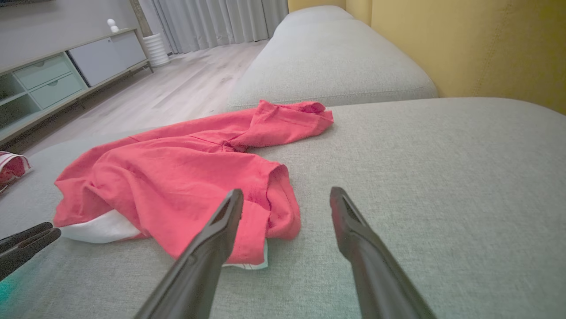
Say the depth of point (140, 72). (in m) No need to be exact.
2.77m, roughly.

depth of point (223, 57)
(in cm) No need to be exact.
It's 268cm away.

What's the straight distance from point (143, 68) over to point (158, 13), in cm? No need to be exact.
My estimate is 99cm.

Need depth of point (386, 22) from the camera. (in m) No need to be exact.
Somewhere near 0.97m.

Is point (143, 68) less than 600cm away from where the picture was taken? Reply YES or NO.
YES

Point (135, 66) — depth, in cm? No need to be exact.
I'd say 237cm.

